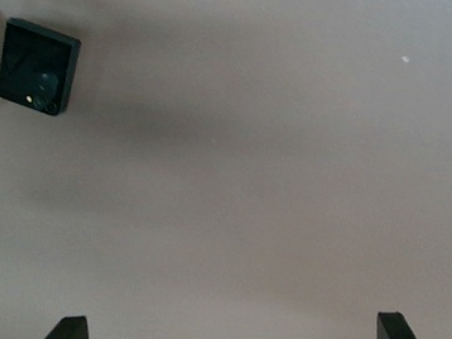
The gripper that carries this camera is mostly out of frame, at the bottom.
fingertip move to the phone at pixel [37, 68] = 21.7 centimeters to the left, then 9.8 centimeters up, then 34.3 centimeters forward
